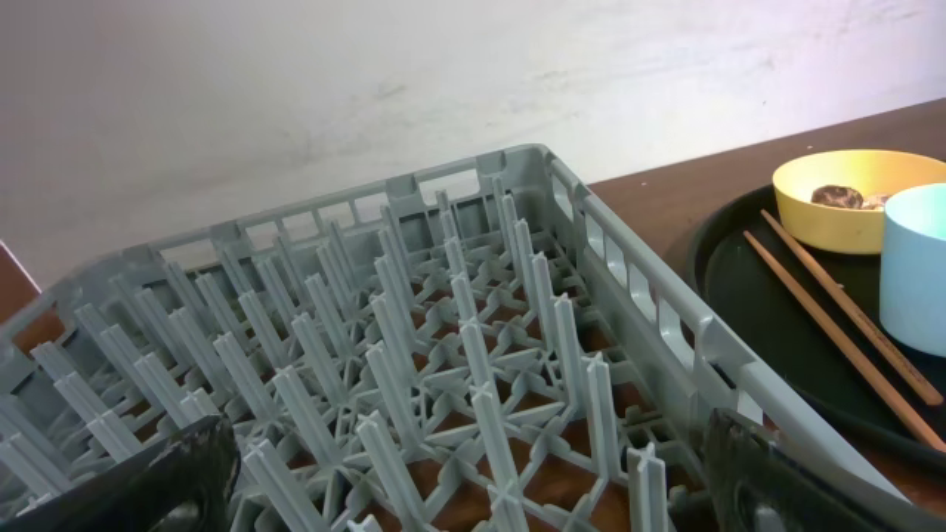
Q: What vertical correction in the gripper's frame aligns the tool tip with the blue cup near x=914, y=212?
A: 2.4 centimetres down
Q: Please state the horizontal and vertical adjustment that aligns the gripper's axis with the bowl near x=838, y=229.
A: 28.2 centimetres right; 6.3 centimetres down
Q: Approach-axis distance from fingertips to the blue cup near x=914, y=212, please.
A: 20.1 centimetres
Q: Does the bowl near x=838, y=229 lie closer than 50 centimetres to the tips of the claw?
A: yes
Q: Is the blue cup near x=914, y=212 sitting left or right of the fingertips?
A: right
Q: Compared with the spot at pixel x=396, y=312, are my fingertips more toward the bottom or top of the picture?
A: bottom
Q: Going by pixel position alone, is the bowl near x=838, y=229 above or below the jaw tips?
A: above
